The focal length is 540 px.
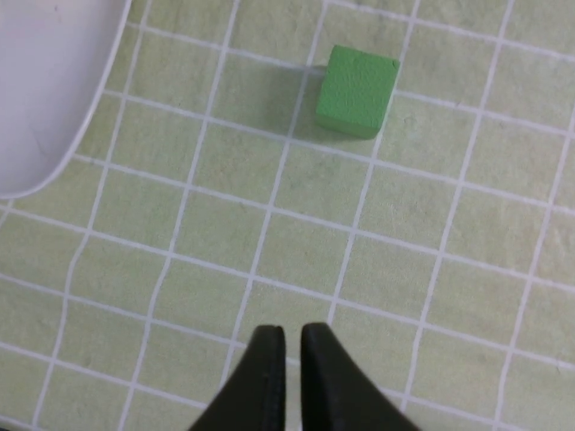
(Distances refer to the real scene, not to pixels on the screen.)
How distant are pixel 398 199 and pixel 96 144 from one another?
17.7 cm

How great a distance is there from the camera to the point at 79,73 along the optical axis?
30.9 cm

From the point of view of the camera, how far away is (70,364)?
0.31 meters

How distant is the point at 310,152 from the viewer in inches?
12.24

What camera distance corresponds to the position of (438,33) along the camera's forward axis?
0.31 meters

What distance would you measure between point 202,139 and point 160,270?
0.08 m

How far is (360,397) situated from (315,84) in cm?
25.1

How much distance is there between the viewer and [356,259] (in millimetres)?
307

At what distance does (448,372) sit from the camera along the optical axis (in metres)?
0.30

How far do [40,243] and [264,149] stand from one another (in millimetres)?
142

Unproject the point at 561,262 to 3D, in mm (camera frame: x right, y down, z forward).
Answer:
(149, 26, 303)

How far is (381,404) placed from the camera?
0.08 metres

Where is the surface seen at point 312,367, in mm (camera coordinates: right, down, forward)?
(4, 27, 96)

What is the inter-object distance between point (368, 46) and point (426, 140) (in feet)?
0.21

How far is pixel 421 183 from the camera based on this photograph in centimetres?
30.8

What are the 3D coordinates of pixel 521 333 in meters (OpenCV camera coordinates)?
(0.128, 0.064, 0.301)

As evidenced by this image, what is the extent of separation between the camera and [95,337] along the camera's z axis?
0.31m

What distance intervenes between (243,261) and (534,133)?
176mm
